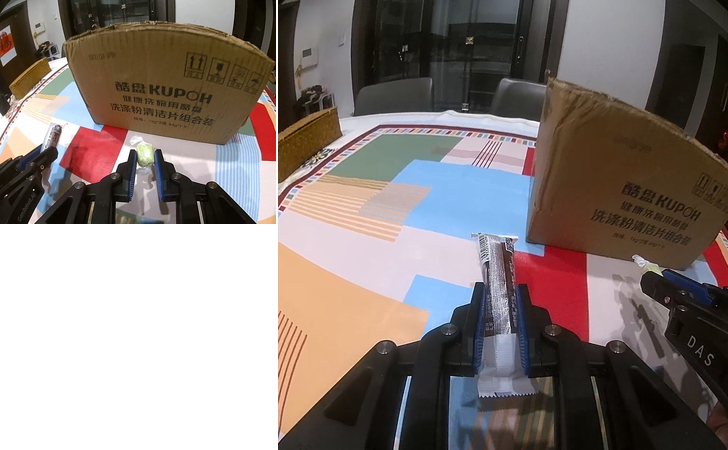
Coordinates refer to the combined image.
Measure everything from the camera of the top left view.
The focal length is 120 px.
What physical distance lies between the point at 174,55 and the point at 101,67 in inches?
2.91

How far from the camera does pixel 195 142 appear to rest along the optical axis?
0.166 meters

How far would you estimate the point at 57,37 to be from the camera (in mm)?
1367

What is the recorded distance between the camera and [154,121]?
0.513 ft

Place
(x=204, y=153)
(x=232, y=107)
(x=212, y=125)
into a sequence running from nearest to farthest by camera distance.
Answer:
(x=232, y=107) < (x=212, y=125) < (x=204, y=153)

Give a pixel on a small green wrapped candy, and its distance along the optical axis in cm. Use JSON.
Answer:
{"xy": [144, 155], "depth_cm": 11.3}

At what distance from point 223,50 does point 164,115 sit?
0.323 feet

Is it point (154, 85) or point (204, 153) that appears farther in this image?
point (204, 153)

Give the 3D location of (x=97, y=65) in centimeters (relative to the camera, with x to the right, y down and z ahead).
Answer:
(-4.4, -5.0, 11.7)

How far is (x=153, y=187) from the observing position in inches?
5.13

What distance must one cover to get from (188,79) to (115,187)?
10.3cm

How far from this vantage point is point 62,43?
1.443 metres

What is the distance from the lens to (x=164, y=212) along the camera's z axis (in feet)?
0.341

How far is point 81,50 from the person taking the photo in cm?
10.7

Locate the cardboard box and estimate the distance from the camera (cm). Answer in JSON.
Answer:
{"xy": [163, 87], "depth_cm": 11.4}

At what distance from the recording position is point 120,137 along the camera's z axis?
0.189 metres

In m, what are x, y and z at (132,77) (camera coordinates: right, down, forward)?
(-0.006, -0.034, 0.117)

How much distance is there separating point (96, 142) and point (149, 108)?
10.7 centimetres

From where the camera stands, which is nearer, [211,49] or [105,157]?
[211,49]
